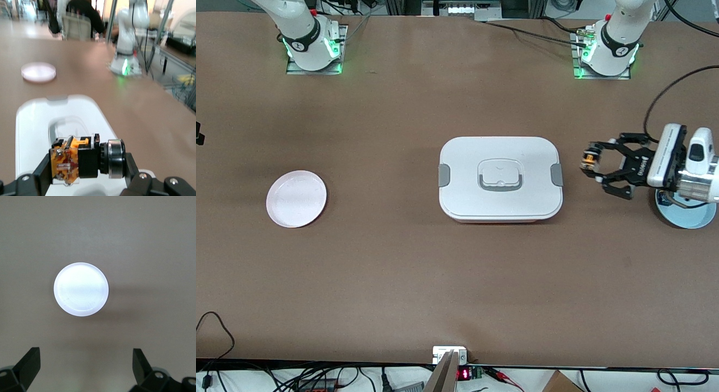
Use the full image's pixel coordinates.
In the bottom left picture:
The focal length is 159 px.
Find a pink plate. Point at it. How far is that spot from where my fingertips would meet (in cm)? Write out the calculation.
Where the fingertips would meet: at (87, 352), depth ~ 16.4 cm
Pink plate: at (81, 289), depth ~ 54.5 cm
Ahead = object depth - fingertip depth = 54.5 - 16.4 = 38.1 cm
Right of the fingertips ~ -4.7 cm
Down from the fingertips ~ -7.8 cm
Straight-line distance = sqrt(ahead**2 + right**2 + down**2) = sqrt(38.1**2 + (-4.7)**2 + (-7.8)**2) = 39.2 cm
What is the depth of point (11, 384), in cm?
9.5
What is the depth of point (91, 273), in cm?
53.1
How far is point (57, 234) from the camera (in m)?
0.515
